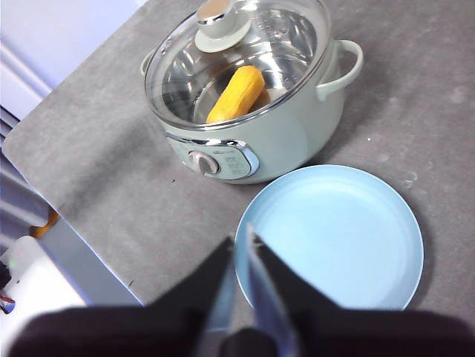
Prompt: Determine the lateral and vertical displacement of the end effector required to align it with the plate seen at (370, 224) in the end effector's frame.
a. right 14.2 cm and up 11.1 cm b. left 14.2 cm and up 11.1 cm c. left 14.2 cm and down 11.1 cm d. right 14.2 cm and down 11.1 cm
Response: d

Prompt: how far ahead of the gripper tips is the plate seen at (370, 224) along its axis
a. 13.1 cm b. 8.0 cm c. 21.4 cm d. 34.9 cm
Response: c

